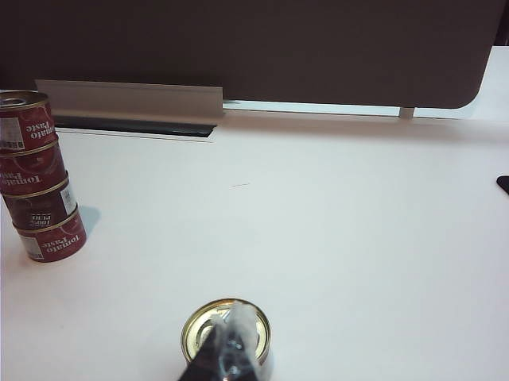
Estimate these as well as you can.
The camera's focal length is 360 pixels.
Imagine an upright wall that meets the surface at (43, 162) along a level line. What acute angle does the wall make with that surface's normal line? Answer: 89°
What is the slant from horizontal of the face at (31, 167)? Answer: 90°
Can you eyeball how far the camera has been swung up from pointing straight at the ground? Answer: 59°
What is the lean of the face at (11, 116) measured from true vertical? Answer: 2°
